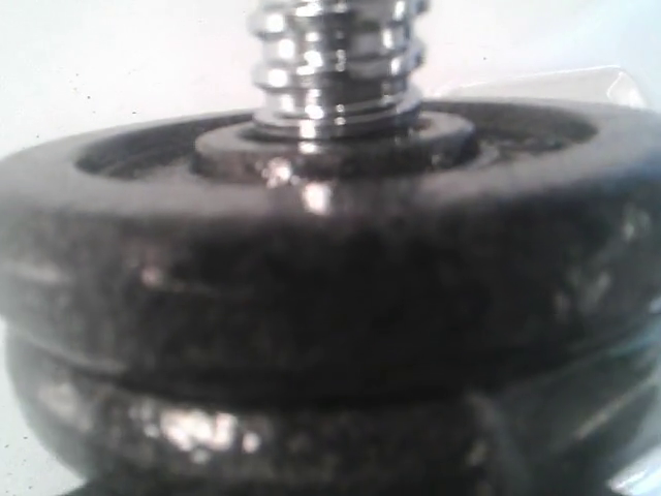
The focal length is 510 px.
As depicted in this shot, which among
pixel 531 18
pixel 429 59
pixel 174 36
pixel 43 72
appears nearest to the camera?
pixel 43 72

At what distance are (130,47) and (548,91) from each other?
280mm

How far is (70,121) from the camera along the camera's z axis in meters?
0.215

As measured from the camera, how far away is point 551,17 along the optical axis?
39.0 centimetres

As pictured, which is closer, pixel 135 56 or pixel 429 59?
pixel 135 56

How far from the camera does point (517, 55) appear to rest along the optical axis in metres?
0.361

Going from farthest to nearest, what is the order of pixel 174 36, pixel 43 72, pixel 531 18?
1. pixel 531 18
2. pixel 174 36
3. pixel 43 72

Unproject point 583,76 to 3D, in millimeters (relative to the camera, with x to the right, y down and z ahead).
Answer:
(192, -112, 387)

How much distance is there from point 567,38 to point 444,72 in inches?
5.44

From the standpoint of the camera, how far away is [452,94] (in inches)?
12.61

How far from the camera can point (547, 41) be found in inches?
15.00

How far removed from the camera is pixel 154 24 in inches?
9.58

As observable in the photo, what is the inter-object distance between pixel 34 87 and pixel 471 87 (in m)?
0.246

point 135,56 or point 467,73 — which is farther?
point 467,73

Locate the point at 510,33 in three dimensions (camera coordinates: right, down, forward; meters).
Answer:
(0.129, -0.135, 0.363)

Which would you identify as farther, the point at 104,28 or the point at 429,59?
the point at 429,59

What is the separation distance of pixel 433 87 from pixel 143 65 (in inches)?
6.68

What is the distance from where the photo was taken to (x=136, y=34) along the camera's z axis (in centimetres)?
23.8

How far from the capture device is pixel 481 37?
1.140 feet

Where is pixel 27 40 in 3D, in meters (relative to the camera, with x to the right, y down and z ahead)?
(-0.126, -0.077, 0.214)

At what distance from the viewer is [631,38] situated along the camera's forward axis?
1.436 ft

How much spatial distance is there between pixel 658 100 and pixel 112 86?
43.1 centimetres

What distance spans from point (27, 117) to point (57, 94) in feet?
0.052
